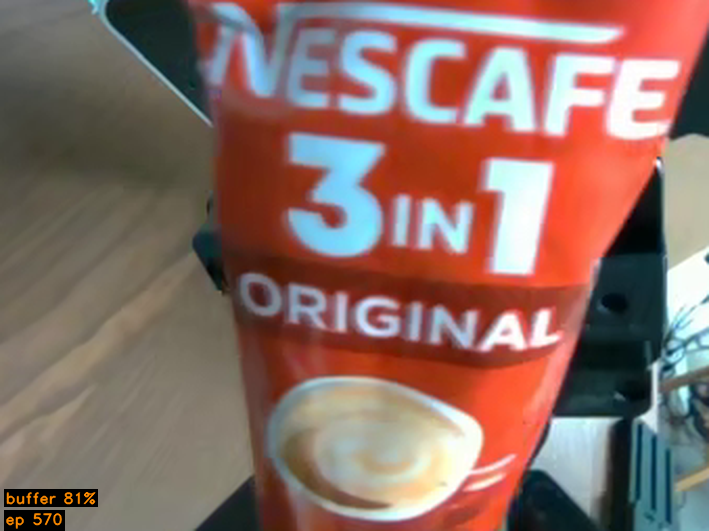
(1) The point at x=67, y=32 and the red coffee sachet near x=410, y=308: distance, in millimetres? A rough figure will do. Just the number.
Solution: 523
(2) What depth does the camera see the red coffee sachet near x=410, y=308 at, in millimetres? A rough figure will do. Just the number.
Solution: 61
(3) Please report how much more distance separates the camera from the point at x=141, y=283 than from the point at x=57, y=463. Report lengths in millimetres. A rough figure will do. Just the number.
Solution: 83
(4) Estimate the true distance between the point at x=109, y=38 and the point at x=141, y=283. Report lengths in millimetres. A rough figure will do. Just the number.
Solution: 219
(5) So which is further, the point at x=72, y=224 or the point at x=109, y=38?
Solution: point at x=109, y=38
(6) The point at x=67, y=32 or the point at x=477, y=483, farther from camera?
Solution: point at x=67, y=32
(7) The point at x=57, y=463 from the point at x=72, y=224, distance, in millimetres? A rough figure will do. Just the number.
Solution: 147
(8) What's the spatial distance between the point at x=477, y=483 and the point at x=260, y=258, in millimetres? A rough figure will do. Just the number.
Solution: 32
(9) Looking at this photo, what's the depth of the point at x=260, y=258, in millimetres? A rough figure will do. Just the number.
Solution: 62
